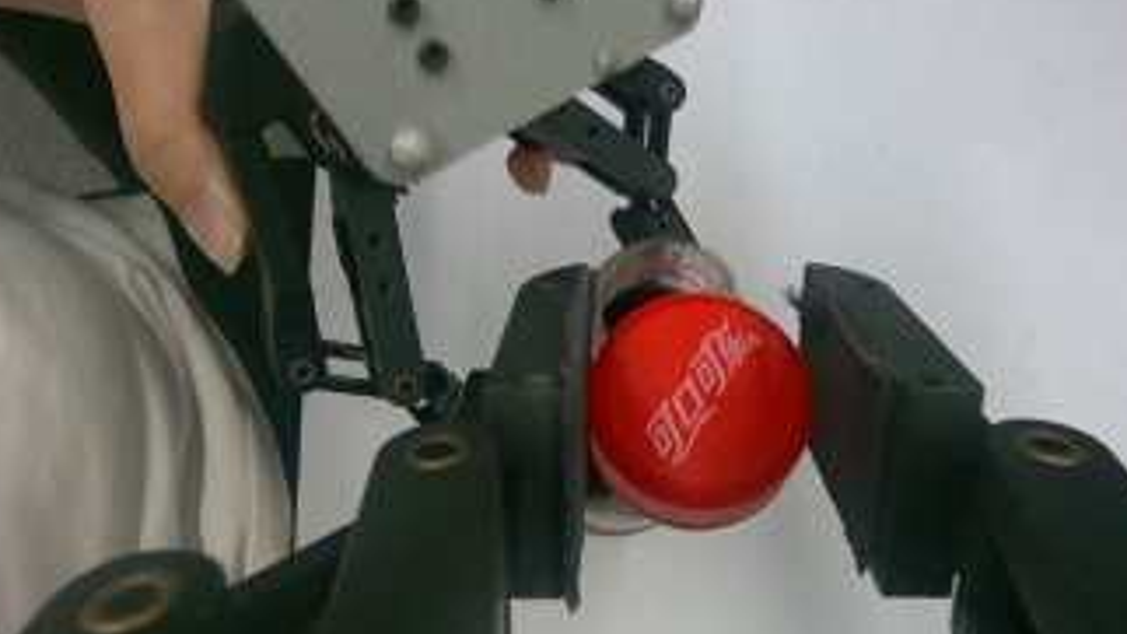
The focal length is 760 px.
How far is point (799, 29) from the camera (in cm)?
38.4
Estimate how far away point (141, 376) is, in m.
0.327
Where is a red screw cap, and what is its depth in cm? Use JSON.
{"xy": [701, 408], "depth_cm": 9.0}
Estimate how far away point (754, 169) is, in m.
0.357
